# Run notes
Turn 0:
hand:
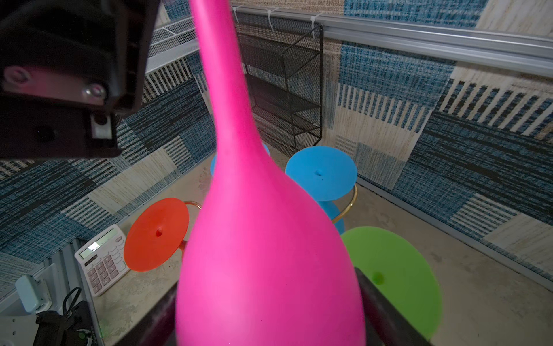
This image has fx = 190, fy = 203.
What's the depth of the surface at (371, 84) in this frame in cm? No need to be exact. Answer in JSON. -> {"estimate_cm": 45}
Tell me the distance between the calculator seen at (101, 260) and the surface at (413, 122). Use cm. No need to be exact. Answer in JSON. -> {"estimate_cm": 86}
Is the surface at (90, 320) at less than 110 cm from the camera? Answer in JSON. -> {"estimate": true}
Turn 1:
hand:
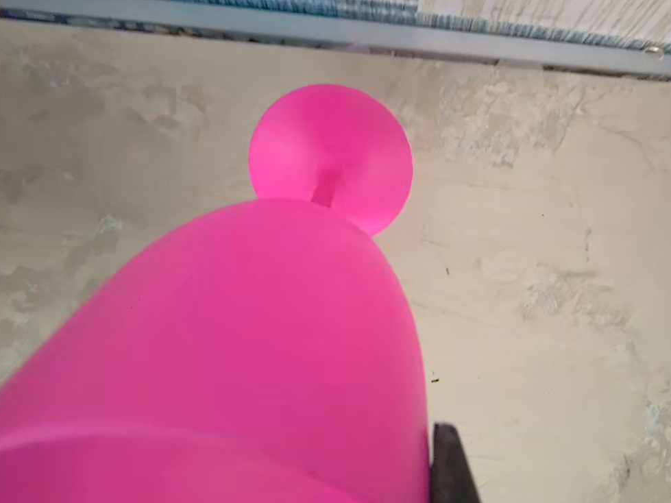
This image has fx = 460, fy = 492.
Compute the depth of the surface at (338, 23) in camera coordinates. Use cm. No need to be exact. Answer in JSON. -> {"estimate_cm": 38}
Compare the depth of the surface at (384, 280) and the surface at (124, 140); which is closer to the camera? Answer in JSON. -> {"estimate": "surface at (384, 280)"}
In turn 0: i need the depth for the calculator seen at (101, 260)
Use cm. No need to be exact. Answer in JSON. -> {"estimate_cm": 54}
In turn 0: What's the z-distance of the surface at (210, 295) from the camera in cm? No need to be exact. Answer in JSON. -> {"estimate_cm": 5}
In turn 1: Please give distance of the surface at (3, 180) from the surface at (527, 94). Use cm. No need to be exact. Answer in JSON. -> {"estimate_cm": 39}
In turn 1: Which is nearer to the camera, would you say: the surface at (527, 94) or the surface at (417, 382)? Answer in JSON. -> {"estimate": "surface at (417, 382)"}
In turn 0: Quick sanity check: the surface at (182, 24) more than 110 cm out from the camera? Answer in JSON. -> {"estimate": false}
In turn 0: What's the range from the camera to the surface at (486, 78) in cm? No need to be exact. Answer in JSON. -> {"estimate_cm": 31}
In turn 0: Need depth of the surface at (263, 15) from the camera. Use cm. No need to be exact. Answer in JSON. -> {"estimate_cm": 48}
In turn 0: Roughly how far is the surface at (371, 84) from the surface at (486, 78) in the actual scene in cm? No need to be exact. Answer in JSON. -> {"estimate_cm": 19}
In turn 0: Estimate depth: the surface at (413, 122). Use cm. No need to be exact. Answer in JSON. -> {"estimate_cm": 43}
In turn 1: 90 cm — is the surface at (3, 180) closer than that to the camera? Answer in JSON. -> {"estimate": true}
